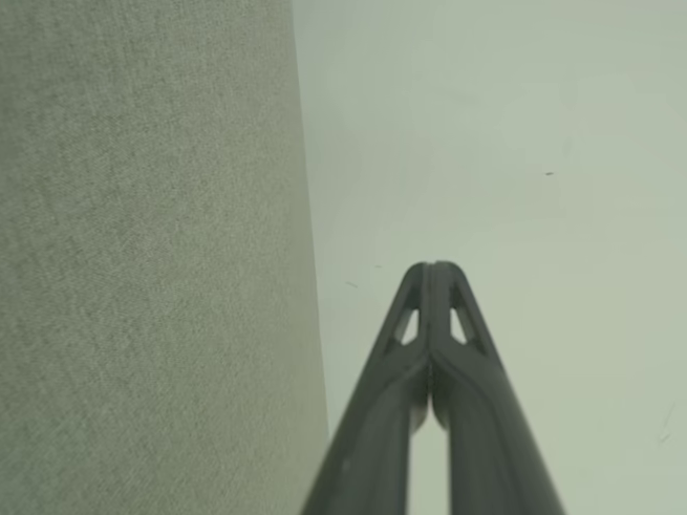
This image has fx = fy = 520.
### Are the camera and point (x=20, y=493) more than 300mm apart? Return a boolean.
False

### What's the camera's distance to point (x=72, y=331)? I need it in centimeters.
Approximately 14.2cm.

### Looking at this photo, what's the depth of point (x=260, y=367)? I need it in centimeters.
Approximately 25.9cm.

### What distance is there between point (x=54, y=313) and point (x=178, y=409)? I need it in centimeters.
Approximately 7.1cm.

